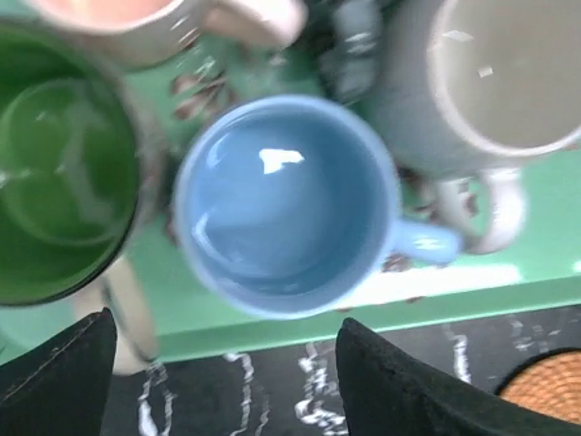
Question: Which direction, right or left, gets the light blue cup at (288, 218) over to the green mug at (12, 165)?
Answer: left

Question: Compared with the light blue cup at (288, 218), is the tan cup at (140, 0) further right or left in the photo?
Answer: left

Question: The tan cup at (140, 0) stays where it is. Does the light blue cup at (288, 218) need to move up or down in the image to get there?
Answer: up

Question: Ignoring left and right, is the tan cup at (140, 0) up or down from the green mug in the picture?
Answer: up

